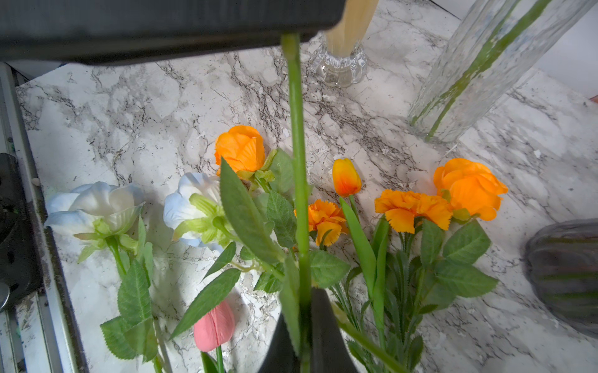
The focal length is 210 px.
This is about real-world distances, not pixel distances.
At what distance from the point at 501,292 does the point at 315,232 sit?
0.681ft

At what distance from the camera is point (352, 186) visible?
23.6cm

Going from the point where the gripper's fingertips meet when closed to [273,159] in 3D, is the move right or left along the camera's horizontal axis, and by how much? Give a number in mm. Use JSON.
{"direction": "left", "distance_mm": 32}

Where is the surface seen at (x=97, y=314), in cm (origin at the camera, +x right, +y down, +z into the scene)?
(-21.9, 13.0, 22.4)

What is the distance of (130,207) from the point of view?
0.744ft

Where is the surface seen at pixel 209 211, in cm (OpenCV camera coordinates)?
(-7.6, 2.0, 17.5)

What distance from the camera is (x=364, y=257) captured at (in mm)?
208

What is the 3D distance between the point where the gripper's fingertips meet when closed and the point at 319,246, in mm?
117

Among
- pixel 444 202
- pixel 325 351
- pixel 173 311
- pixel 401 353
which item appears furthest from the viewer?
pixel 173 311

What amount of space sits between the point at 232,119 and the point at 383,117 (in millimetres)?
221

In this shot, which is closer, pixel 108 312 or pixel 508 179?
pixel 108 312

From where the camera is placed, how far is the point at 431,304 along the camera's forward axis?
0.645ft

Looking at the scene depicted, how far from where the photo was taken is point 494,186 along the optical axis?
20.6cm

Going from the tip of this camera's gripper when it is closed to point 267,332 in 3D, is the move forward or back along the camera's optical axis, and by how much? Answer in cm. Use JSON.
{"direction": "forward", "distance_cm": 11.9}

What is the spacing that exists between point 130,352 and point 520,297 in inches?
15.83

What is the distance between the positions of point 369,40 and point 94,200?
0.44m

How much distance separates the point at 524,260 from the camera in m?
0.23

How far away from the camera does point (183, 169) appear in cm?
28.3

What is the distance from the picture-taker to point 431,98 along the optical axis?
0.817 feet

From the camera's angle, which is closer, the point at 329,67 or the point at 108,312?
the point at 108,312

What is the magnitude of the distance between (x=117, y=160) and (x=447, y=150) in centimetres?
45.5

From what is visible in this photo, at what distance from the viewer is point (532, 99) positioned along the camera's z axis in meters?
0.32

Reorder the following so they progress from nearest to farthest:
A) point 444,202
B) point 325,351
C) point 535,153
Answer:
point 325,351 → point 444,202 → point 535,153

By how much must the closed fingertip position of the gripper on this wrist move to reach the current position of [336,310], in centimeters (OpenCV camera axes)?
(3.7, 7.0, 12.1)

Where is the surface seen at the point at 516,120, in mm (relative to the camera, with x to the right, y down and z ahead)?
(311, -87, 301)

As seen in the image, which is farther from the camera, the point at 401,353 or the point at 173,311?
the point at 173,311

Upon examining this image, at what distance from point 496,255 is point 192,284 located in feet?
1.12
